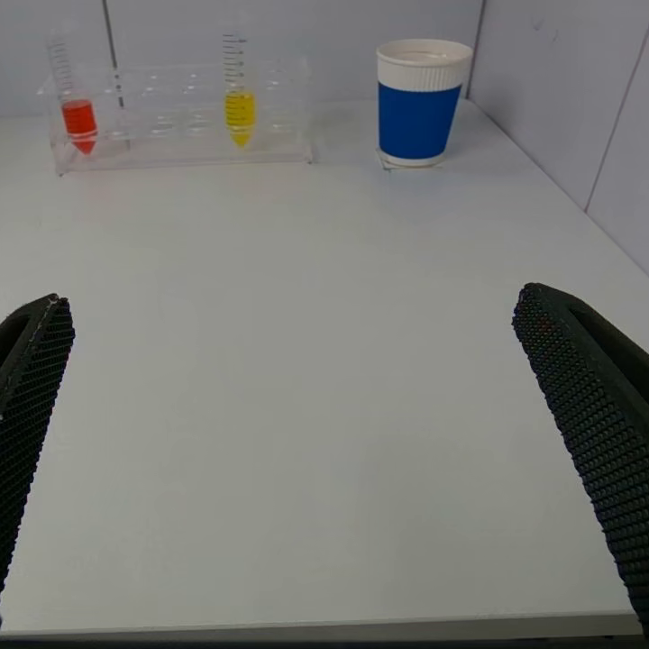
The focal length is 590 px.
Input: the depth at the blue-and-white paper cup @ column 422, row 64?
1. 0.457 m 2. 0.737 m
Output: 1.
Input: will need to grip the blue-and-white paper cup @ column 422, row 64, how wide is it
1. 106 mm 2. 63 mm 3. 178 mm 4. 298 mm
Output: 2.
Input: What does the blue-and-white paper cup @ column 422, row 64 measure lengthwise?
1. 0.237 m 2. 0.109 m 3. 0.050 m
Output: 2.
